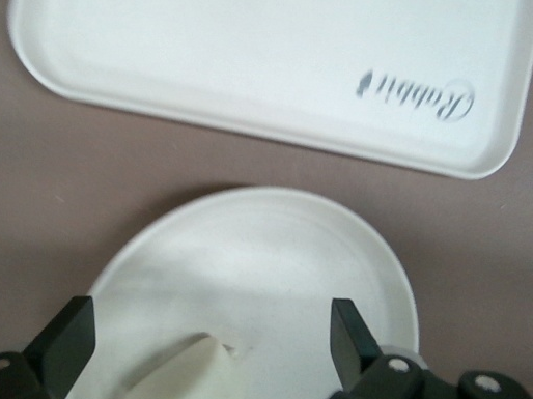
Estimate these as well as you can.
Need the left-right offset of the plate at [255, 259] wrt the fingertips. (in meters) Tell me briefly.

About 0.021 m to the right.

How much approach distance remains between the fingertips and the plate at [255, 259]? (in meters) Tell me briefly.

Roughly 0.081 m.

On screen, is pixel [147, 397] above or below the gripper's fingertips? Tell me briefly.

Pixel [147, 397] appears below the gripper's fingertips in the photo.

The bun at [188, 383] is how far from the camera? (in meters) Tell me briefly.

About 0.224 m from the camera.

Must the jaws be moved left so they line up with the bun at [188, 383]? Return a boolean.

true

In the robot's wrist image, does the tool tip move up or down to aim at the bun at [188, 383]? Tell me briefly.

Down, toward the bun at [188, 383].

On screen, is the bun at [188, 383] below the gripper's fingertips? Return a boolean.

True.

